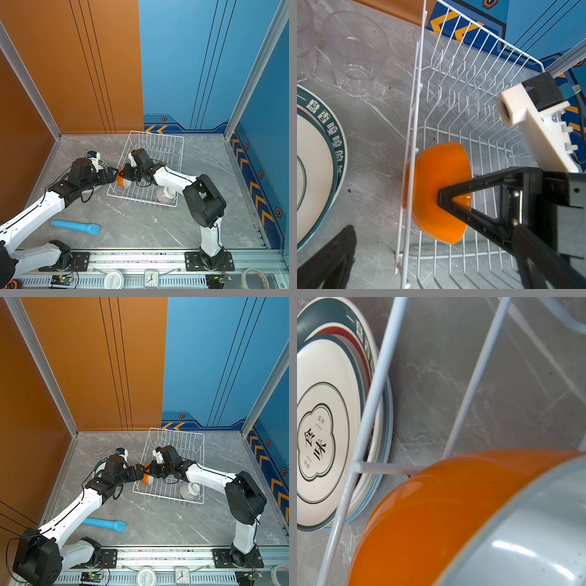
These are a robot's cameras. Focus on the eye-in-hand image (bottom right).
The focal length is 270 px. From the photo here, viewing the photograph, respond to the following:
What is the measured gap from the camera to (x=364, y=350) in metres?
0.214

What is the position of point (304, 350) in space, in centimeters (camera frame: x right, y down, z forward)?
(-14.3, -9.1, 26.4)

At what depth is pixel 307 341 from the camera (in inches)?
10.19

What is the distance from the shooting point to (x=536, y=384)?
0.185 meters

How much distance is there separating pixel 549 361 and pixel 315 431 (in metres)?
0.203

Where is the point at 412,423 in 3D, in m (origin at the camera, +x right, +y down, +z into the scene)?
(-0.026, -0.015, 0.233)

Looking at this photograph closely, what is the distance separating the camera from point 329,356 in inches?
9.67

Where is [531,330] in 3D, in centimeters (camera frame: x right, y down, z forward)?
(4.9, -6.1, 18.9)

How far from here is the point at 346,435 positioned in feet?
0.754

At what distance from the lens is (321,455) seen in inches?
9.82

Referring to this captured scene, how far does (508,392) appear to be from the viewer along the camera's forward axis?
0.193 meters

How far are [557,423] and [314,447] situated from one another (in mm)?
206

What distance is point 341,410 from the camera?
236 mm

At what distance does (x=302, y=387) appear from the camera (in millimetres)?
278
